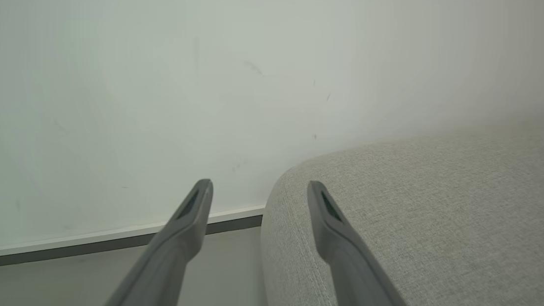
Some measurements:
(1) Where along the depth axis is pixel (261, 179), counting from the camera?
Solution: 61.6 centimetres.
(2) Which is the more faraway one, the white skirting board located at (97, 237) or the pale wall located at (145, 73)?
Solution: The white skirting board.
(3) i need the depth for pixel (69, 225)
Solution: 57.9 centimetres.
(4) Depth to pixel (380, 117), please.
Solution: 59.3 centimetres.
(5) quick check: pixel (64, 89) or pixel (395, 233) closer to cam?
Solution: Pixel (395, 233).
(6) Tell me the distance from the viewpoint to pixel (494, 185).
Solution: 21.5 centimetres.
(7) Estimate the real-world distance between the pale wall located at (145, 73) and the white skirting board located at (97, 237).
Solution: 45.3 centimetres.
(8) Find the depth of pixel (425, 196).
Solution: 22.1 centimetres.
